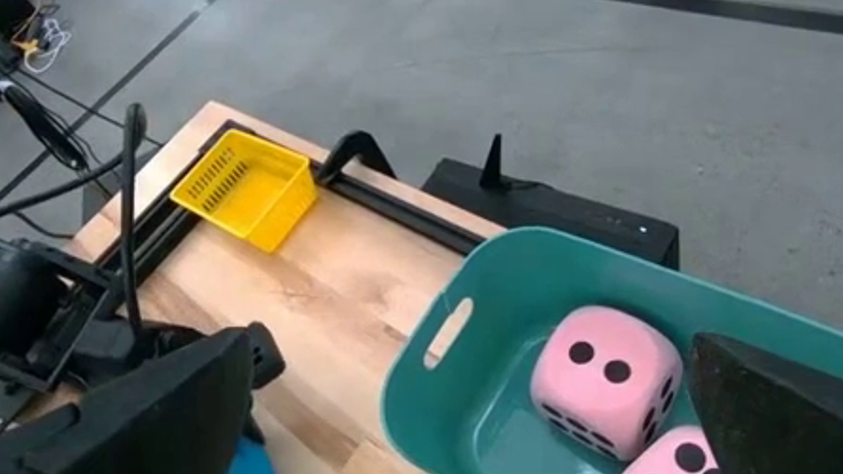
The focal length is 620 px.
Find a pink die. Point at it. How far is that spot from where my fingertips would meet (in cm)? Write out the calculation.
Where the fingertips would meet: pixel (475, 354), depth ≈ 10.9 cm
Pink die: pixel (607, 372), depth ≈ 40.7 cm
Forward = object depth - fingertip depth = 40.7 - 10.9 = 29.8 cm
Right of the fingertips ≈ 11.7 cm
Down from the fingertips ≈ 6.3 cm
Distance = √(forward² + right² + down²) = √(29.8² + 11.7² + 6.3²) = 32.6 cm
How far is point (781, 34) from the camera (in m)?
1.76
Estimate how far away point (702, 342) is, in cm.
10.5
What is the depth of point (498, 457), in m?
0.48
